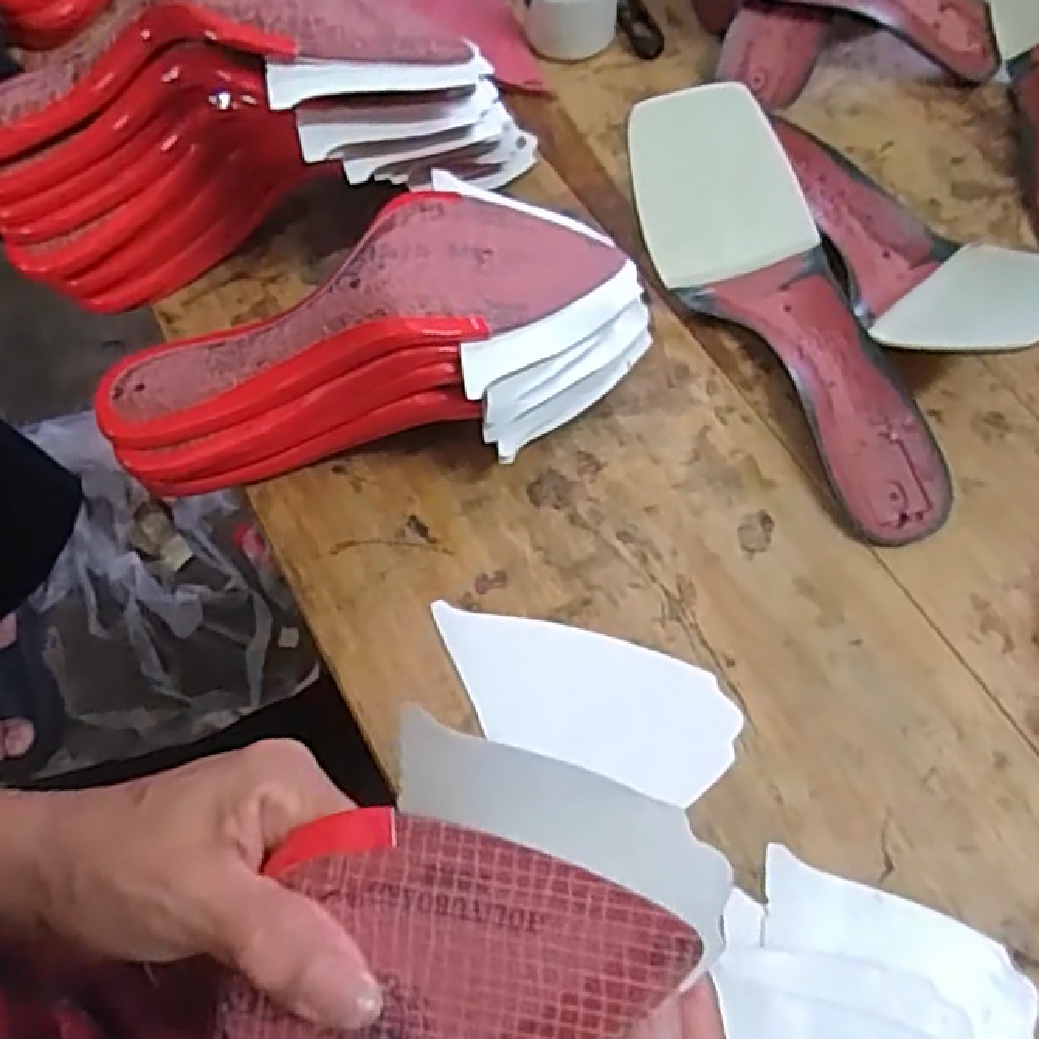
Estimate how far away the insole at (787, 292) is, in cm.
43.8
